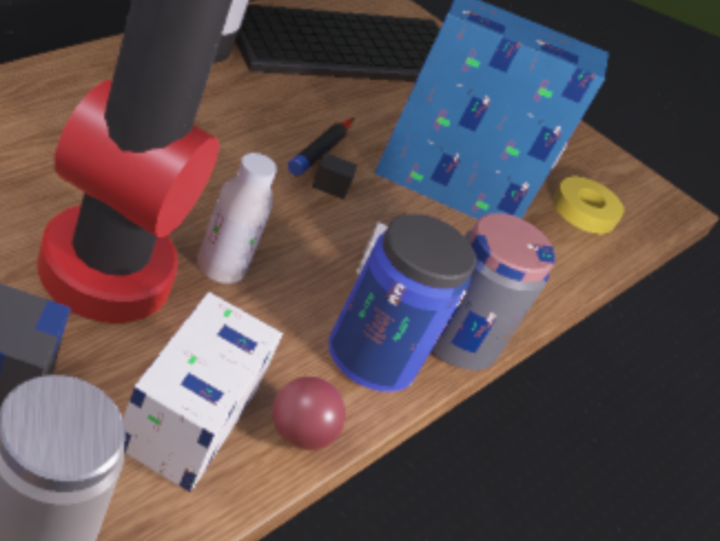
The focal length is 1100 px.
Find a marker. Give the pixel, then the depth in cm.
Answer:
[320, 147], 116.2 cm

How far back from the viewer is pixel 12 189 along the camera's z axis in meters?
0.977

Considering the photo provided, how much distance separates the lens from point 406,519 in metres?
2.026

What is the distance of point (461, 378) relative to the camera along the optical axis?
3.325 ft

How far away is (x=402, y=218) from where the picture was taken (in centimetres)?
91.1

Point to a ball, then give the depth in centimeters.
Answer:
[309,413], 85.1 centimeters

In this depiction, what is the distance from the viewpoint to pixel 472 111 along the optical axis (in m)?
1.121

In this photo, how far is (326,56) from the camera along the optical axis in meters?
1.303
